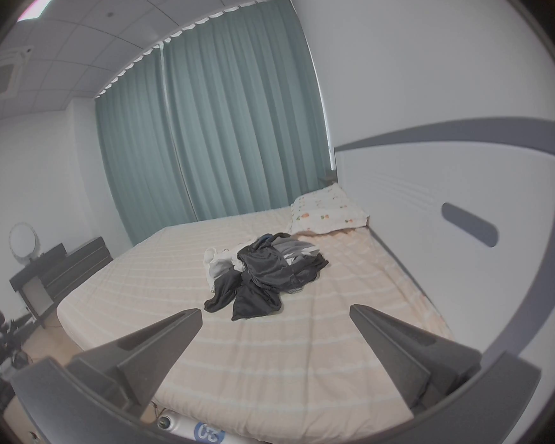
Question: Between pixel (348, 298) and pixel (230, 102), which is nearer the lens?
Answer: Should be pixel (348, 298).

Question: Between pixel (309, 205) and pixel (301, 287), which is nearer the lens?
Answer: Should be pixel (301, 287).

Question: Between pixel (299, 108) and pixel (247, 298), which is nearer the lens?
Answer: Should be pixel (247, 298).

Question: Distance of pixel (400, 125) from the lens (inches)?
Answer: I'd estimate 15.2 inches.

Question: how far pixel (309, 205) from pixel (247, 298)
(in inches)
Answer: Somewhere around 31.0 inches.

